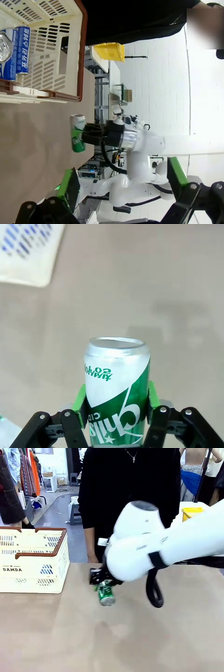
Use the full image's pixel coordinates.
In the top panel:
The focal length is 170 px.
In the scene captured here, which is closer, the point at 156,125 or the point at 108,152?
the point at 108,152

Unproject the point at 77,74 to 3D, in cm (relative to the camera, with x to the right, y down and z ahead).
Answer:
(-8.4, -9.1, 39.8)

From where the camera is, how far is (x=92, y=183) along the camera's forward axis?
1045mm

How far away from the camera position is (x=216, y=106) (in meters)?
4.005

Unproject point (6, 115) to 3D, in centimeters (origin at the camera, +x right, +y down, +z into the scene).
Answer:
(-28.6, 0.8, 39.7)

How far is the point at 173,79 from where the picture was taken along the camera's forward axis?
14.202 feet

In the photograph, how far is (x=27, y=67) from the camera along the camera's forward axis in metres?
0.407

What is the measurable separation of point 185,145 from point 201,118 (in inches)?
33.61

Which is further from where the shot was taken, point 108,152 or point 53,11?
point 108,152

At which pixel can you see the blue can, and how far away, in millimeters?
(19, 50), 369 millimeters

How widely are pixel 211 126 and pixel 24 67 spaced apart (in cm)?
470.2

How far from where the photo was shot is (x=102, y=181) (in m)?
1.057

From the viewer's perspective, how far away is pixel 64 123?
0.750 metres

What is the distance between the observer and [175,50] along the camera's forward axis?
4.294 meters

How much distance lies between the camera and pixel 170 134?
14.266 ft

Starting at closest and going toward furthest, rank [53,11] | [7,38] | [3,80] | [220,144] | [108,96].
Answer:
[3,80]
[7,38]
[53,11]
[108,96]
[220,144]

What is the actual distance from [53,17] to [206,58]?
187.51 inches

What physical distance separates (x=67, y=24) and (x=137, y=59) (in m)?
4.410
